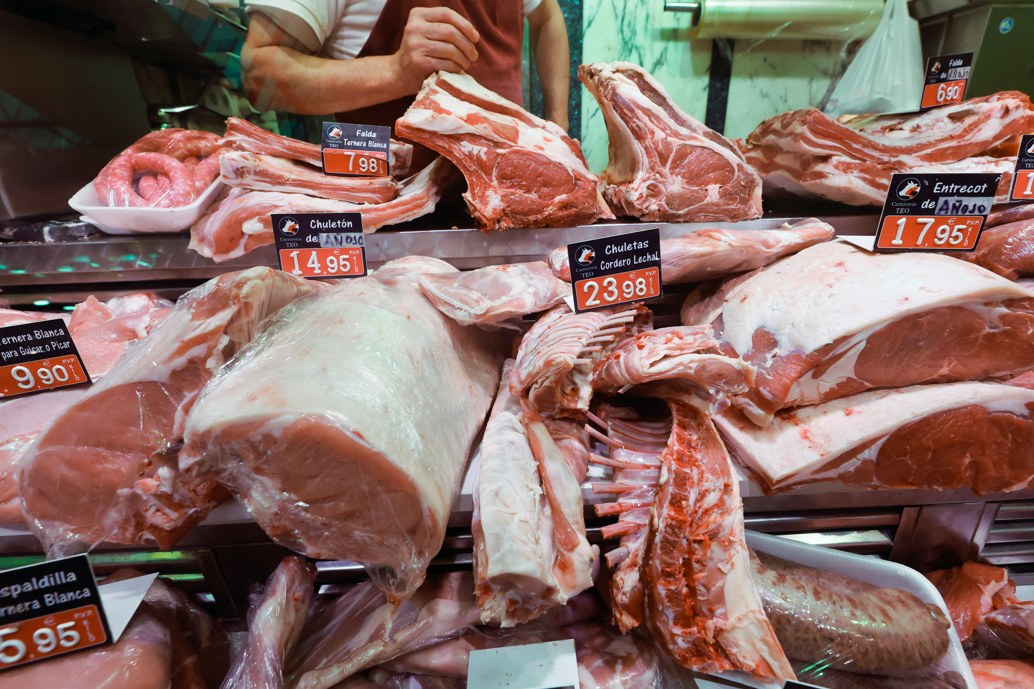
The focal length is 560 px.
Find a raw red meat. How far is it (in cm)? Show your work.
Location: (146, 425)
Opposite edges: (49, 553), (264, 268)
Apparent size = sqrt((264 - 49)^2 + (553 - 268)^2) = 357 px
True size ≈ 28.9 cm
Depth = focal length * true size / apparent size = 560 * 28.9 / 357 = 45.3 cm
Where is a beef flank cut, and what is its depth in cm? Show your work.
Location: (505, 157)
Opposite edges: (418, 95), (612, 217)
Apparent size = sqrt((612 - 418)^2 + (217 - 95)^2) = 229 px
True size ≈ 28.8 cm
Depth = focal length * true size / apparent size = 560 * 28.8 / 229 = 70.4 cm
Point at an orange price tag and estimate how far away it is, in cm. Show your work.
Location: (930, 232)
Opposite edges: (879, 233), (979, 230)
Apparent size = sqrt((979 - 879)^2 + (233 - 230)^2) = 100 px
True size ≈ 11.0 cm
Depth = focal length * true size / apparent size = 560 * 11.0 / 100 = 61.6 cm
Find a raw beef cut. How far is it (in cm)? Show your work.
Location: (355, 422)
Opposite edges: (271, 536), (454, 270)
Apparent size = sqrt((454 - 271)^2 + (536 - 270)^2) = 323 px
True size ≈ 24.6 cm
Depth = focal length * true size / apparent size = 560 * 24.6 / 323 = 42.7 cm
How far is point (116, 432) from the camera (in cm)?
45.1
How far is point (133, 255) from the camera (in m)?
0.720
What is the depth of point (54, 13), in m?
0.865
